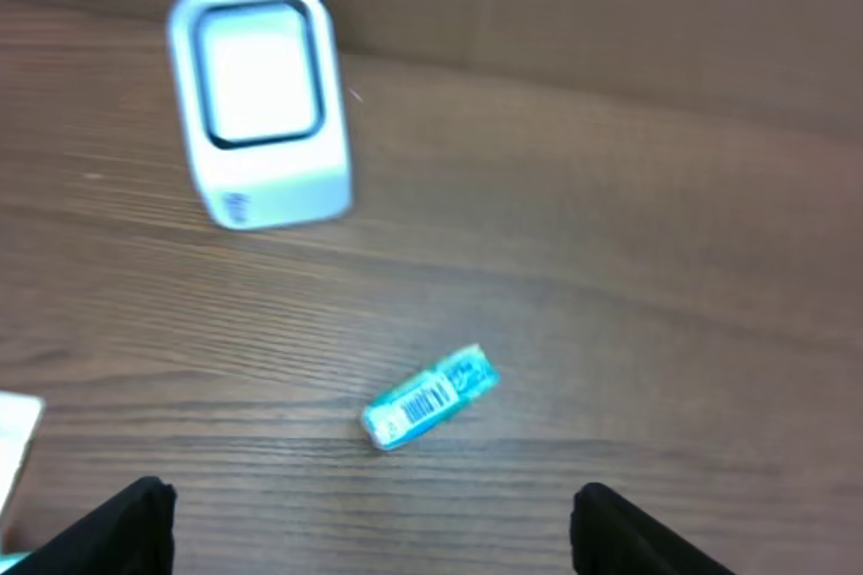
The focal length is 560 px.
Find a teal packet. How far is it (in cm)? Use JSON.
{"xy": [420, 403], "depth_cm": 29.1}
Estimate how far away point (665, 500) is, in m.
0.33
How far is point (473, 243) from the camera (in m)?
0.37
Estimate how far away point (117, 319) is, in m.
0.35
